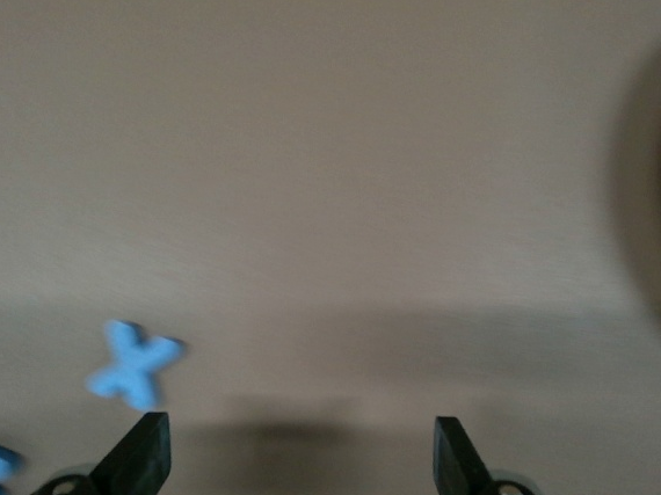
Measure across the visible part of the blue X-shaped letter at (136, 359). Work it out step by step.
Physical size ≈ 2.8 cm
Edge pixels: (123, 398), (145, 336)
Apparent size = √((145 - 123)² + (398 - 336)²) = 66 px
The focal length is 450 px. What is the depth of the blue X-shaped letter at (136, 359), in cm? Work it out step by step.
Distance = focal length × physical size / apparent size = 450 × 2.8 / 66 = 19.1 cm
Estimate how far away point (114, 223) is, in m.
0.201
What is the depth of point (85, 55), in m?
0.208
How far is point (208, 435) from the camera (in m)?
0.193
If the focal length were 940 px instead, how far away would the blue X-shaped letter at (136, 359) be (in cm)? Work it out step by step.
Distance = focal length × physical size / apparent size = 940 × 2.8 / 66 = 39.9 cm
